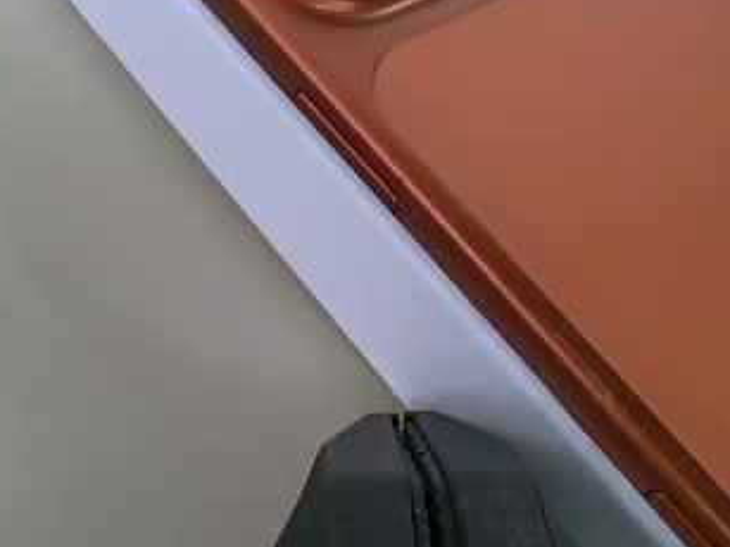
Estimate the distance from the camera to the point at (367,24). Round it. Somewhere near 10 cm.
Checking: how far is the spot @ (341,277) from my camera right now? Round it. About 10 cm.
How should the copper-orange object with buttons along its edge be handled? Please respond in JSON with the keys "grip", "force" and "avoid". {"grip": "hold by opposite side edges", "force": "gentle", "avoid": "pressing the side buttons or scratching the surface"}
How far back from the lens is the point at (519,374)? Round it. It's 9 cm away.
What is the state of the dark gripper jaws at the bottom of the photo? Closed or nearly closed
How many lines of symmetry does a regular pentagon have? Five
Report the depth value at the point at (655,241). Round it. Around 10 cm.
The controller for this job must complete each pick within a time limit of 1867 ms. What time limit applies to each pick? 1867 ms
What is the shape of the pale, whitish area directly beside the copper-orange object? A long, straight strip
